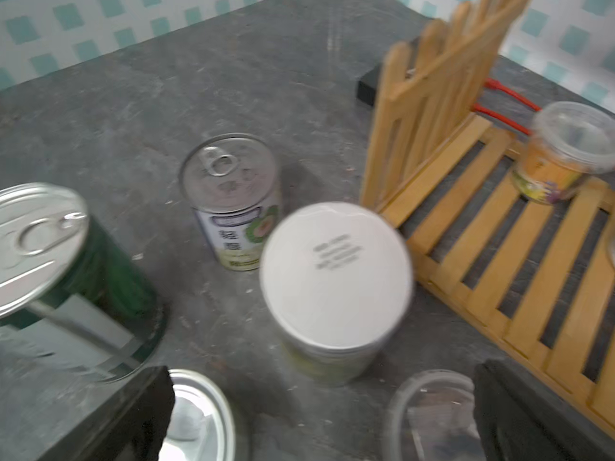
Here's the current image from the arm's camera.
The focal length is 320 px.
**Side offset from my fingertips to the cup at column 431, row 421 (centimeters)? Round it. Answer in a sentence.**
Centering the tool tip on the cup at column 431, row 421 calls for a sideways translation of 6 centimeters right.

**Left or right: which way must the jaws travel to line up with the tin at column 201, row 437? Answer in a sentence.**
From the hand's current position, the tin at column 201, row 437 is to the left.

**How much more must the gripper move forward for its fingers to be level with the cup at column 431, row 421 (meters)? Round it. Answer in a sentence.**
Depth-wise, along the approach, the cup at column 431, row 421 lies in front of the fingers by 0.05 meters.

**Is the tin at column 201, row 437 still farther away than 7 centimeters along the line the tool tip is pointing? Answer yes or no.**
no

